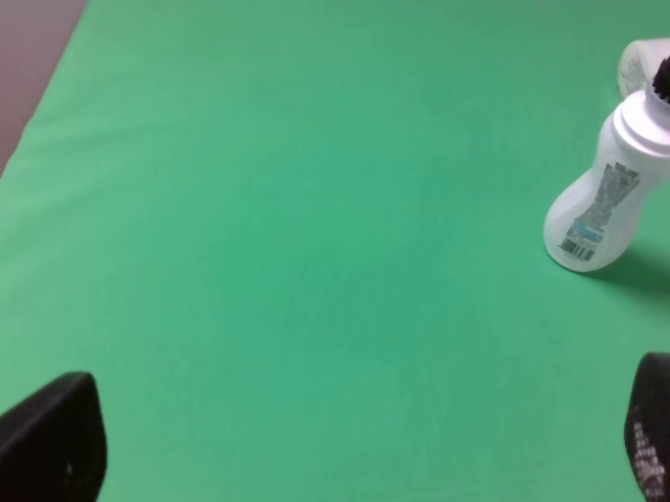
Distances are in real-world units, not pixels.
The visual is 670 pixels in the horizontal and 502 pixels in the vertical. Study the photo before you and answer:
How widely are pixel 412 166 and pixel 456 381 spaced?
0.513ft

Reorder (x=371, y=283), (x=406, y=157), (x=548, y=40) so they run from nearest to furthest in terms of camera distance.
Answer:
(x=371, y=283)
(x=406, y=157)
(x=548, y=40)

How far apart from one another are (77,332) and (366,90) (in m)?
0.265

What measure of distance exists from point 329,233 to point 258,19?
215 millimetres

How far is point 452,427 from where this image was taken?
35.1 centimetres

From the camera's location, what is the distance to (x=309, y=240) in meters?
0.411

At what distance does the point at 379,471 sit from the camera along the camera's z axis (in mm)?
337

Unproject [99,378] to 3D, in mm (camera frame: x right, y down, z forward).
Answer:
(-131, 73, 360)

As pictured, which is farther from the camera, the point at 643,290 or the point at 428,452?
the point at 643,290

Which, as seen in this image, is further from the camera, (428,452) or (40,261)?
(40,261)

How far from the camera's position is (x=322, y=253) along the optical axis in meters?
0.406

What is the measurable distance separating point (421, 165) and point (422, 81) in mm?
83

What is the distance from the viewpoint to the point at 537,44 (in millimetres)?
512

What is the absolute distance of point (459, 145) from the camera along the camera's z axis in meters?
0.456

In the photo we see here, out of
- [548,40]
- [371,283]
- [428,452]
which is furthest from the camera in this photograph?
[548,40]

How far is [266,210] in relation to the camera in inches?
16.65

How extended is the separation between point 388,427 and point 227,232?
6.29 inches

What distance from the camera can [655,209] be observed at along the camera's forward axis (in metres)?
0.430

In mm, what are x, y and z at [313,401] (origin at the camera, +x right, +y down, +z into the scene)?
(-11, 86, 356)

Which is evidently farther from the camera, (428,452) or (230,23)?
(230,23)

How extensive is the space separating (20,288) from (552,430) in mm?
320

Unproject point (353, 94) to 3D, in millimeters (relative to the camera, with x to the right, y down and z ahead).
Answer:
(15, -115, 479)

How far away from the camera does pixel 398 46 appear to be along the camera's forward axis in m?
0.508
